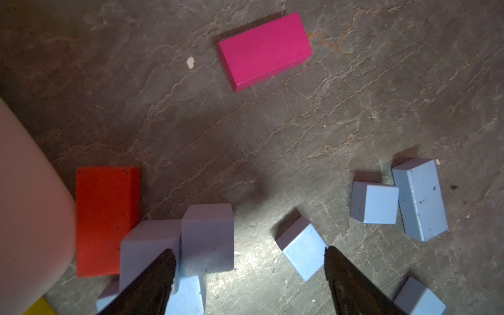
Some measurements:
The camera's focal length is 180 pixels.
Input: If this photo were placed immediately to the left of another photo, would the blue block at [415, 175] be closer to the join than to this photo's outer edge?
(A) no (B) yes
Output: (B)
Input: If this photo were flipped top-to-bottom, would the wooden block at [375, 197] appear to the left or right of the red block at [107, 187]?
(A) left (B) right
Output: (B)
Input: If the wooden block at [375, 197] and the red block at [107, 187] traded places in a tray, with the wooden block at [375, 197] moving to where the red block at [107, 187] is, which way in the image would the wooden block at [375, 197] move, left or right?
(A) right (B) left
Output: (B)
